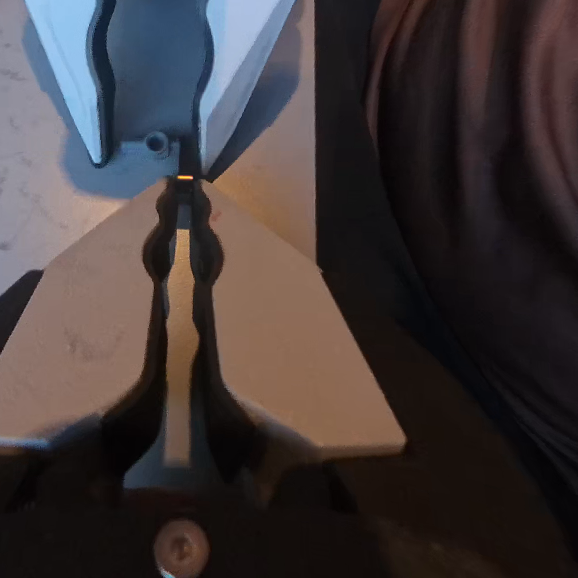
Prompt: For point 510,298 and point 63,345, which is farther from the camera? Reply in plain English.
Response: Point 510,298 is deeper.

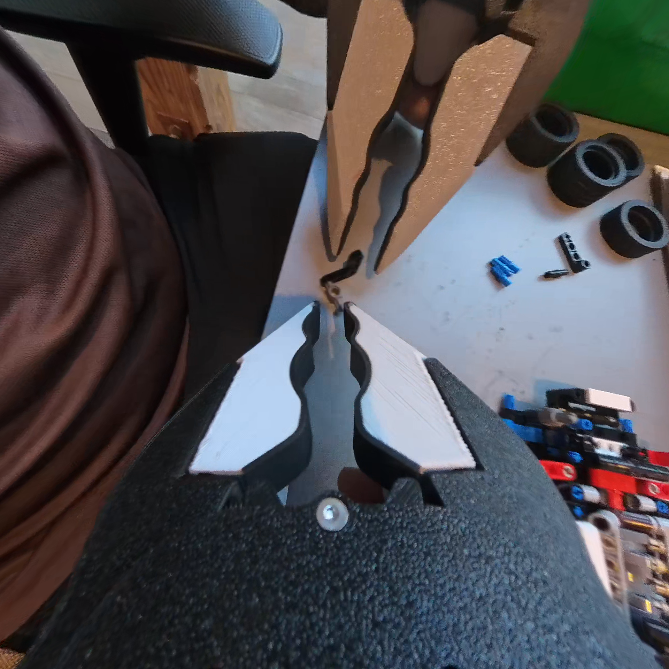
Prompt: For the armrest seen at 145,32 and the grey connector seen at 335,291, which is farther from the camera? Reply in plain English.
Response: The armrest is deeper.

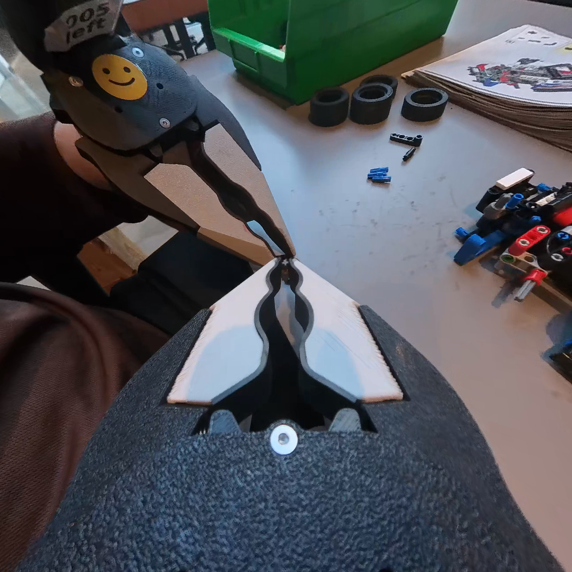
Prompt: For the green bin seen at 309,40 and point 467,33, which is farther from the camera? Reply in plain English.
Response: Point 467,33 is deeper.

